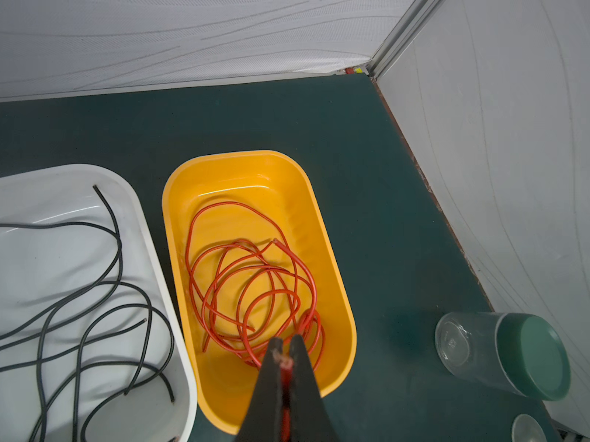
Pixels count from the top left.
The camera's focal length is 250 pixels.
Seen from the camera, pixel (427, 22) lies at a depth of 44.3 centimetres.
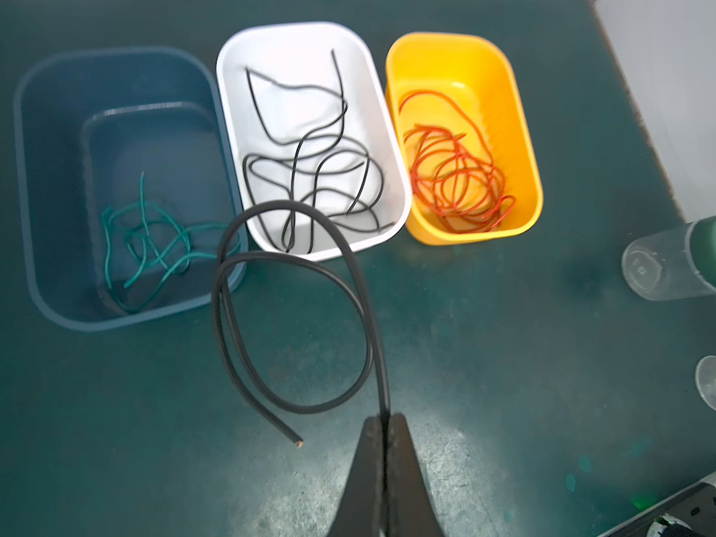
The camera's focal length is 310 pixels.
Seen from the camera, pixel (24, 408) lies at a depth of 30.6 centimetres.
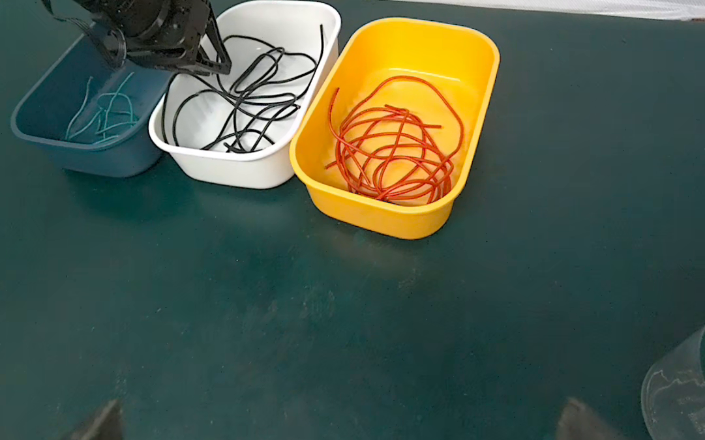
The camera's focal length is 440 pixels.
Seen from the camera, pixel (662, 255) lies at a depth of 39.0 centimetres.
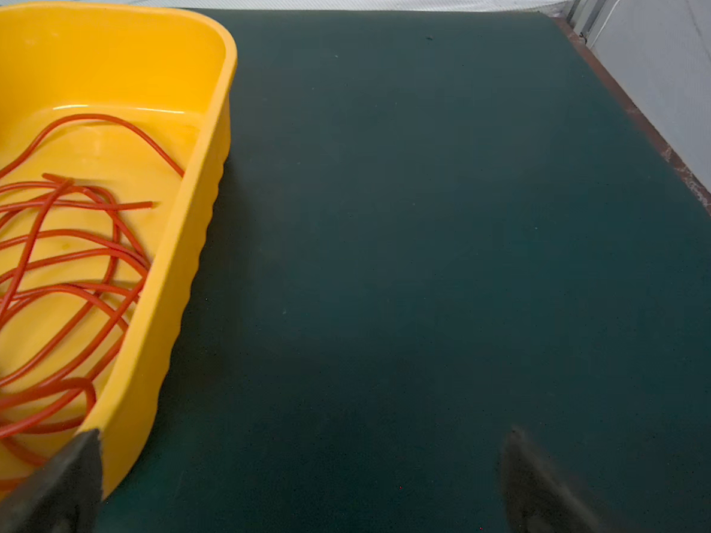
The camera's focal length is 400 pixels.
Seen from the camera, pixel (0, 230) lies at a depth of 19.0 centimetres.
